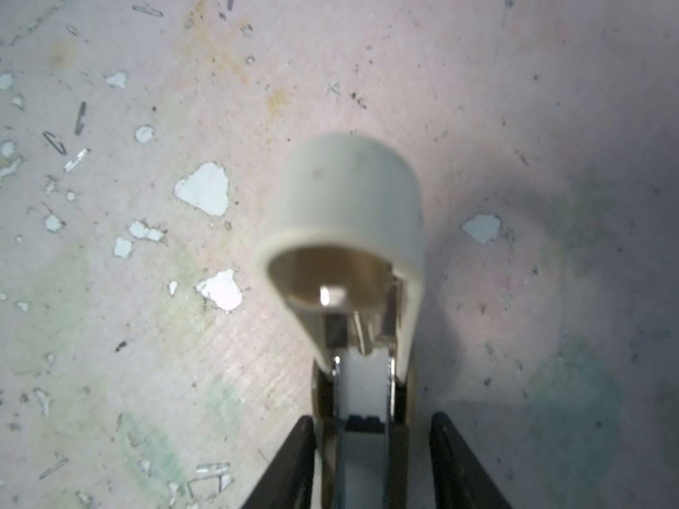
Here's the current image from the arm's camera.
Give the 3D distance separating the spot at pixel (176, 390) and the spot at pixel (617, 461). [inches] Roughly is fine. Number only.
6
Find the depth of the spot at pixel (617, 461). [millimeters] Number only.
82
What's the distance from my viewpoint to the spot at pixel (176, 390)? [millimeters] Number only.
109
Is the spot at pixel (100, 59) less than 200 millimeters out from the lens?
Yes
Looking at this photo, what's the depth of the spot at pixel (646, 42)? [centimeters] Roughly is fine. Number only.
9
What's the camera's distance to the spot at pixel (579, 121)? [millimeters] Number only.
91
